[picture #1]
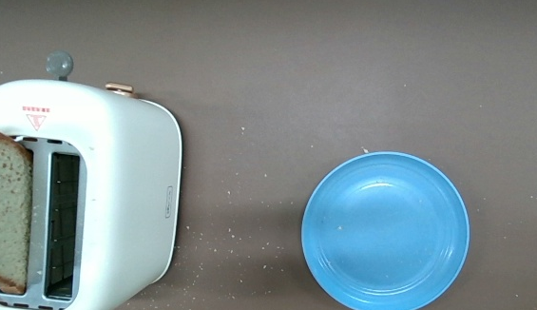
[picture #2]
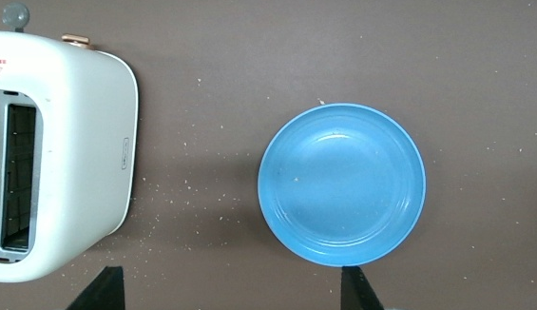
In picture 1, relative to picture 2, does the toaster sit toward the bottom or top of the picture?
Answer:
Bottom.
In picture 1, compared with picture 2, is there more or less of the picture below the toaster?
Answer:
Less.
